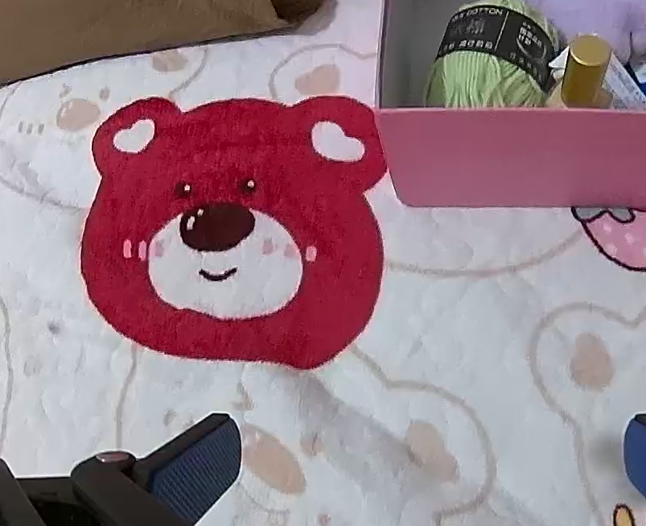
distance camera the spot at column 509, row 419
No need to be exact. 13 in
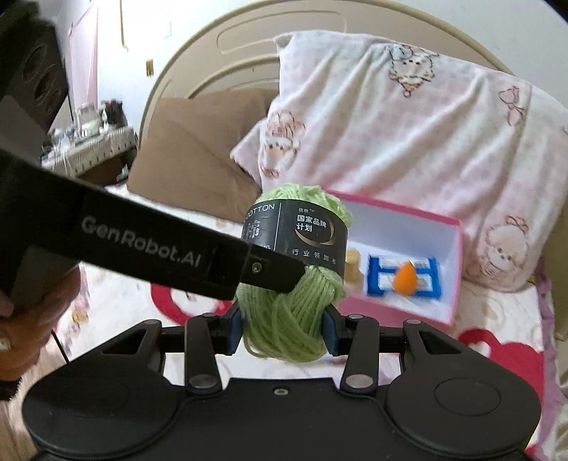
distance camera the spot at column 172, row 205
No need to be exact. 28 in
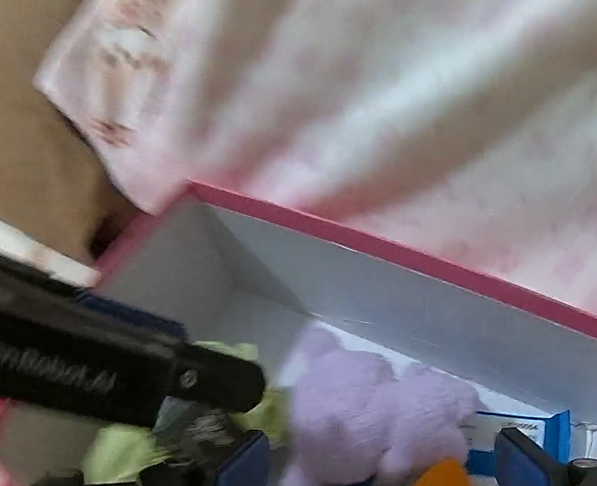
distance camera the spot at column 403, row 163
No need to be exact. 11 in
